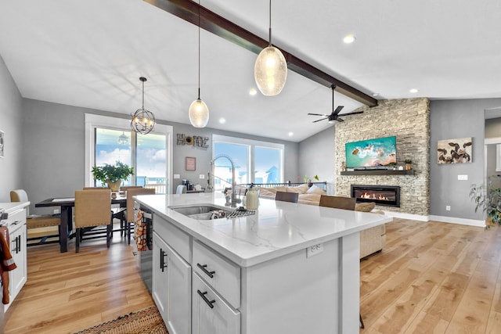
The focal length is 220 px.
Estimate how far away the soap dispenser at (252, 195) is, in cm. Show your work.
Edges: (252, 183), (252, 209)
True size ~ 20.7 cm
Apparent size = 209 - 183 = 26 px
Depth = focal length * true size / apparent size = 220 * 20.7 / 26 = 175.2 cm
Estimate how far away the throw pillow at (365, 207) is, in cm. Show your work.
Edges: (355, 207), (375, 207)
True size ~ 27.8 cm
Apparent size = 375 - 355 = 20 px
Depth = focal length * true size / apparent size = 220 * 27.8 / 20 = 305.8 cm
